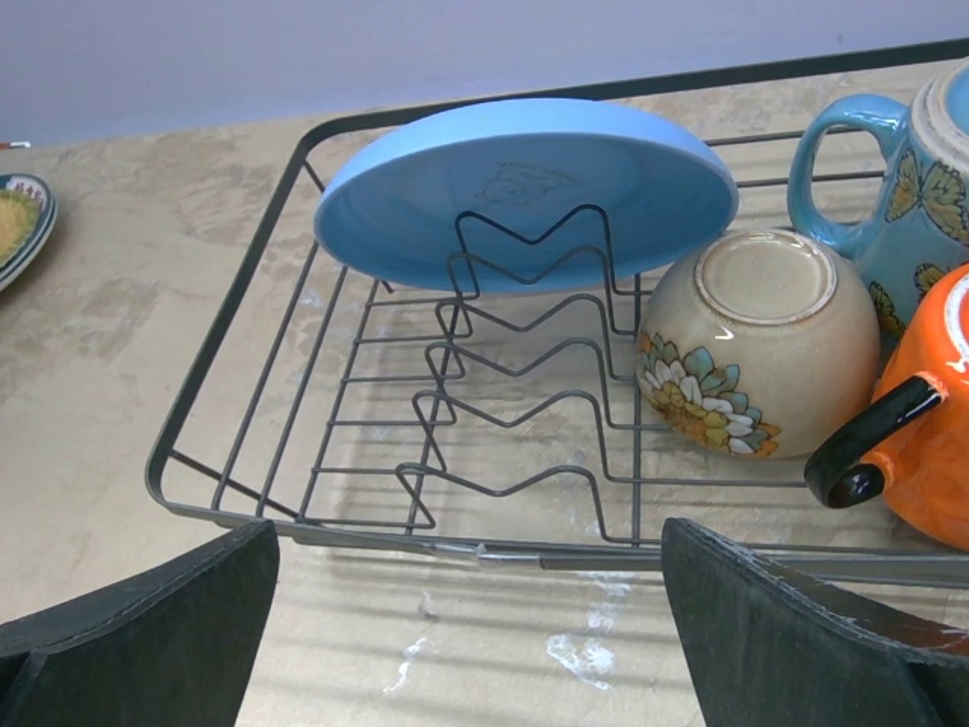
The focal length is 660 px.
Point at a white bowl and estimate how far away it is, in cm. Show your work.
Position in the image: (762, 333)
Endpoints: (757, 230), (757, 458)
Size in the image = 458 - 230 = 228 px
Physical size ≈ 10.3 cm
Distance from the camera = focal length · physical size / size in the image = 660 · 10.3 / 228 = 29.8 cm
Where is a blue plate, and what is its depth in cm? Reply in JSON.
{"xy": [526, 182], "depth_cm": 32.1}
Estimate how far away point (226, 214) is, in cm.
56.6
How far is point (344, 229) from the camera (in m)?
0.322
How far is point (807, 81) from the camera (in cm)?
48.9
